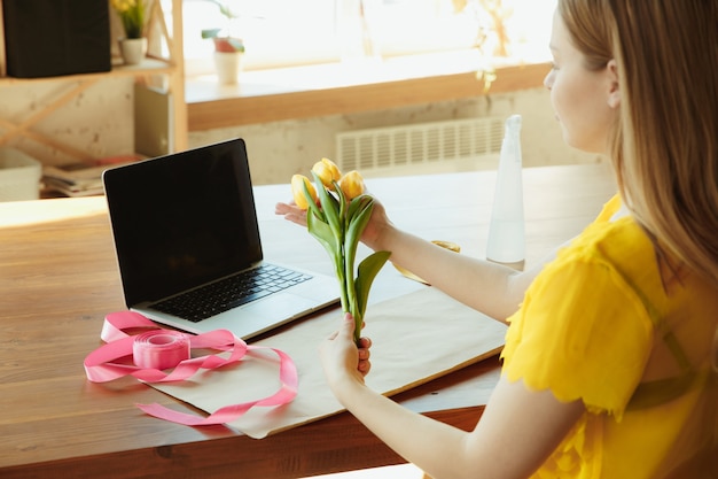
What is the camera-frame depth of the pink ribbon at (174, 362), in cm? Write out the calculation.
Edge pixels: (88, 354), (296, 395)
Real size parallel to the image plane ~ 26.9 cm
Apparent size = sqrt((296 - 88)**2 + (395 - 354)**2) = 212 px
Focal length ~ 980 px
Distance from the camera = focal length * real size / apparent size = 980 * 26.9 / 212 = 124.3 cm
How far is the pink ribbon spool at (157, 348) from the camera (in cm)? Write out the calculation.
Edge pixels: (132, 350), (190, 350)
Real size parallel to the image plane ~ 7.3 cm
Apparent size = 190 - 132 = 58 px
Distance from the camera = focal length * real size / apparent size = 980 * 7.3 / 58 = 123.3 cm
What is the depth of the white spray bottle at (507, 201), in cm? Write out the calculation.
Edge pixels: (514, 114), (514, 268)
Real size parallel to the image plane ~ 25.7 cm
Apparent size = 268 - 114 = 154 px
Distance from the camera = focal length * real size / apparent size = 980 * 25.7 / 154 = 163.5 cm
